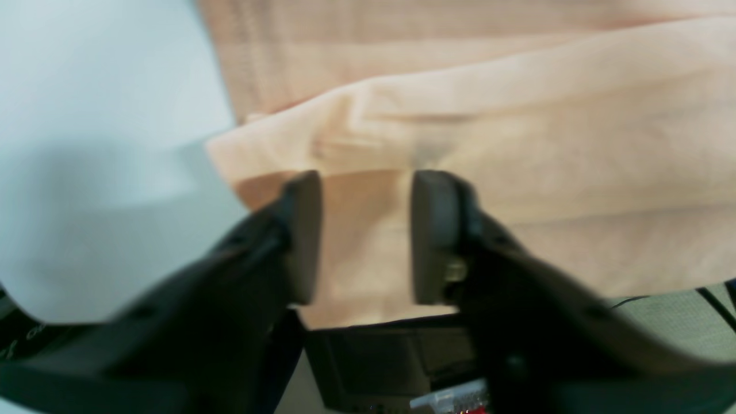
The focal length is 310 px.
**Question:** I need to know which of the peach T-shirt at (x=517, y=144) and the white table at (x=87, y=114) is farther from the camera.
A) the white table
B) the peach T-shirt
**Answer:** A) the white table

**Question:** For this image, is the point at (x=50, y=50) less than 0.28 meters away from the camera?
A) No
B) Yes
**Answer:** B) Yes

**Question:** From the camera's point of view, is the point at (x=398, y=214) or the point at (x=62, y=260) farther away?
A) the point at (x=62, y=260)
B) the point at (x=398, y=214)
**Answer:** A) the point at (x=62, y=260)

